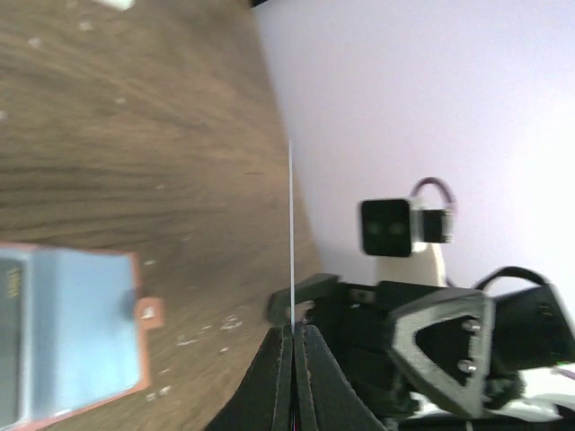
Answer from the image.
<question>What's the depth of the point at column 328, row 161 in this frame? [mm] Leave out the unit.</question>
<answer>780</answer>
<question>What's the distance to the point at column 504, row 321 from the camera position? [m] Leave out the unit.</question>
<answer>0.252</answer>
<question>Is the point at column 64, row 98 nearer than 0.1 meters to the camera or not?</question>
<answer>no</answer>
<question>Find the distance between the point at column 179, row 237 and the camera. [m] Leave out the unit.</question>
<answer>0.350</answer>
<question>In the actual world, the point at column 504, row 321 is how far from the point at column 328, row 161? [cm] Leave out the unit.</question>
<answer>57.0</answer>
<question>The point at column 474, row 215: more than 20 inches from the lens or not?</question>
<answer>yes</answer>
